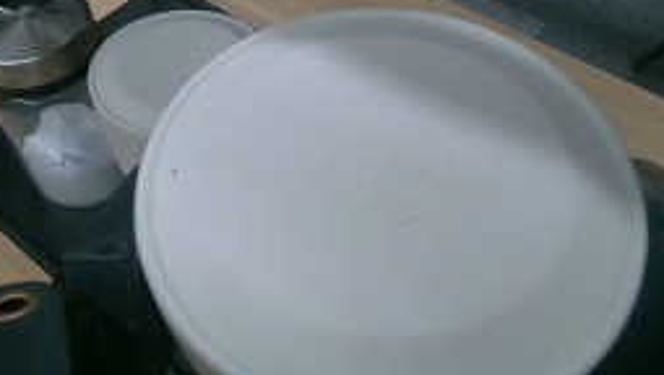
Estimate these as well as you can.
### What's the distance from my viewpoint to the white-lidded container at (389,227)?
around 7.3 cm

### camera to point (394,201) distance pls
around 7.5 cm

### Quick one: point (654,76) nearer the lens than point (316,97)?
no

